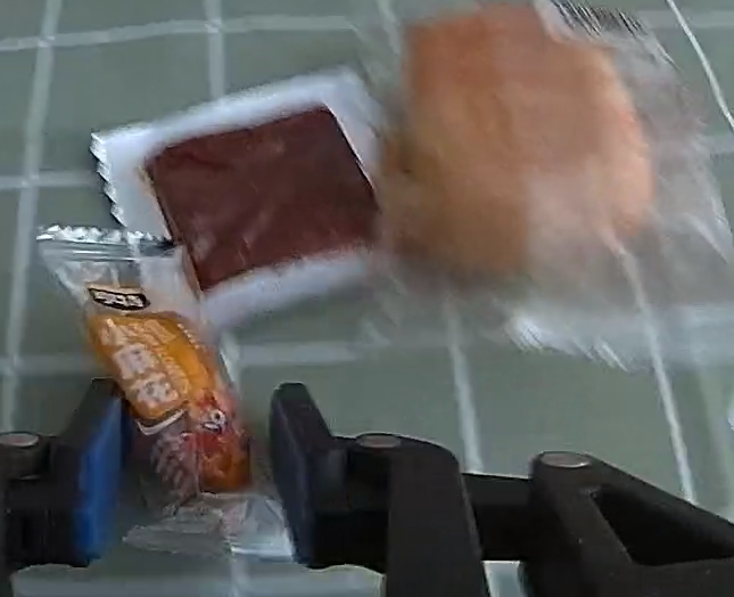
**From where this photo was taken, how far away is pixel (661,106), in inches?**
8.9

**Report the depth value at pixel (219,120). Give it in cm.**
20.9

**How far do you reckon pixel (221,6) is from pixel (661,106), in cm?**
12.9

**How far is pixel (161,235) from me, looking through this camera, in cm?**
19.2

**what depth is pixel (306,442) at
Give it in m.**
0.110

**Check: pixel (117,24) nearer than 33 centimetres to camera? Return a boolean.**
true

